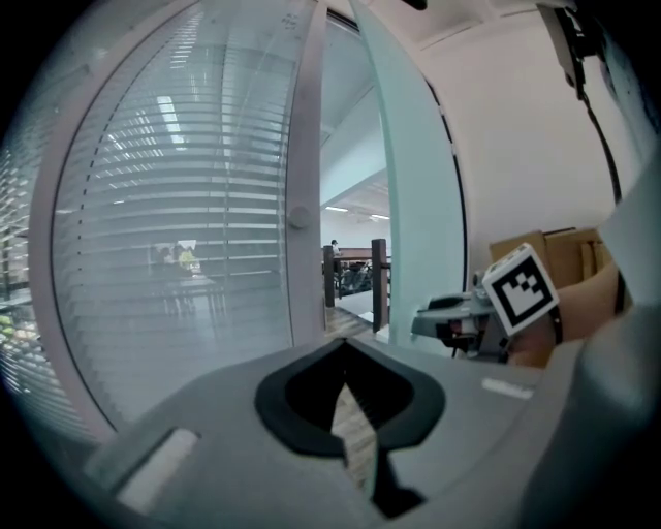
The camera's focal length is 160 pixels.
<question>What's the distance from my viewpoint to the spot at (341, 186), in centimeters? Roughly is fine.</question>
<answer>Depth: 234 centimeters.</answer>
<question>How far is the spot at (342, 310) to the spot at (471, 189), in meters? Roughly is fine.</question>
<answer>Around 2.51 meters.</answer>
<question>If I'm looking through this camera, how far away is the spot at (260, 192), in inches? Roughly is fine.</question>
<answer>It's about 7 inches away.</answer>
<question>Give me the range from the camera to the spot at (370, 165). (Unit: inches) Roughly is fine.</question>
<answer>Looks like 70 inches.</answer>
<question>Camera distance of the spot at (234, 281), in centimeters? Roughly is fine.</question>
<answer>18 centimeters from the camera.</answer>
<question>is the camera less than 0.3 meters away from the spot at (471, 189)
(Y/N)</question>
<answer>N</answer>
